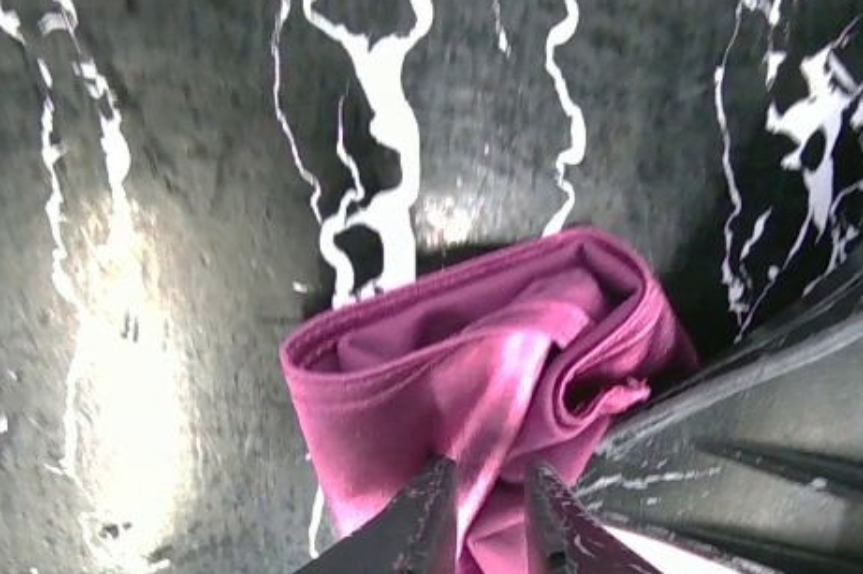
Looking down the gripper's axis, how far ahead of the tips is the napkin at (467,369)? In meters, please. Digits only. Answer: 0.010
